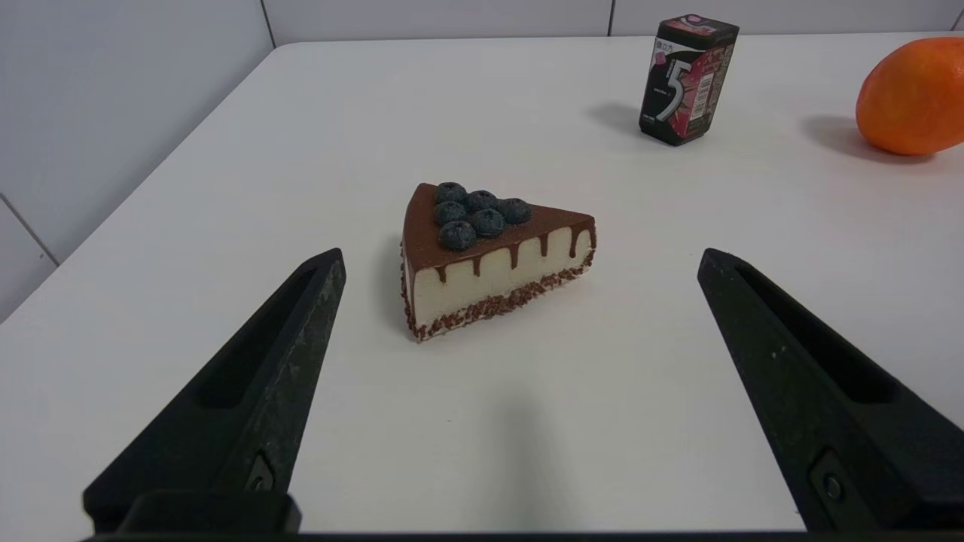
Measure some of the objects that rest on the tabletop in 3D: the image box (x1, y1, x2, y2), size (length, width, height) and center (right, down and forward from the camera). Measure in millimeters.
- chocolate blueberry cake slice: [402, 183, 596, 341]; [92, 63, 48]; [0, -13, 245] mm

